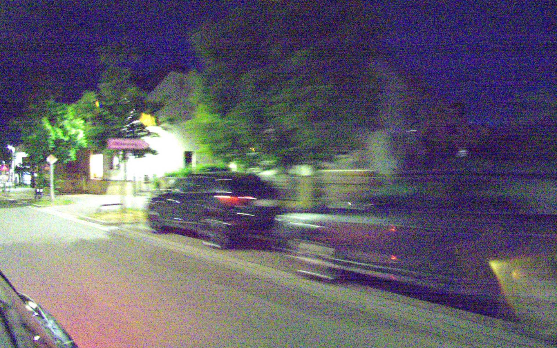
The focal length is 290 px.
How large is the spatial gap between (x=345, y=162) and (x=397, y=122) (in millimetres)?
4708

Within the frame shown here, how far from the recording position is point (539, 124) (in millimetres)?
6755

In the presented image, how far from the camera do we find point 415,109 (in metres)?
18.9

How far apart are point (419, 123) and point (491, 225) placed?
18805 mm

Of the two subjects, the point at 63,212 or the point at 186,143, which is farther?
the point at 186,143

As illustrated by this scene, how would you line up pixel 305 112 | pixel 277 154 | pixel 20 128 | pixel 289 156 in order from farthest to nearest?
1. pixel 20 128
2. pixel 289 156
3. pixel 277 154
4. pixel 305 112

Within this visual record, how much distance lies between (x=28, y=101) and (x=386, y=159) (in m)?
20.4

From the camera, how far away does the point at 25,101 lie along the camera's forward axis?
55.5ft

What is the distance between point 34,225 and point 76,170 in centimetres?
2989

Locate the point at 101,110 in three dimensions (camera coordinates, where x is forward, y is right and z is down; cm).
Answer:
(975, -582, -204)

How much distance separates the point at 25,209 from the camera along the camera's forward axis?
14508mm

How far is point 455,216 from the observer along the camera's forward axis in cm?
288

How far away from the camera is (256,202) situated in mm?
5770

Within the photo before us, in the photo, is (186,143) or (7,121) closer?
(7,121)

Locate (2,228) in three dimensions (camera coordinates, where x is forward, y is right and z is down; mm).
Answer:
(8795, -8245, 1642)

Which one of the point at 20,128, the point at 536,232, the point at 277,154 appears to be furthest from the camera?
the point at 20,128

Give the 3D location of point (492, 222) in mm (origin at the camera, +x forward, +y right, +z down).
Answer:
(2676, 2016, 443)

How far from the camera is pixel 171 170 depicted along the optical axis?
22.1 meters

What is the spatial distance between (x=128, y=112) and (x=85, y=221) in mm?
4032

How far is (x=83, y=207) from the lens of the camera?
14399mm

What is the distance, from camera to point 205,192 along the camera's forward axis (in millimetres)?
6032

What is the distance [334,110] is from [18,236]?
357 inches

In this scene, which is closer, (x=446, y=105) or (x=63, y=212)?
(x=63, y=212)
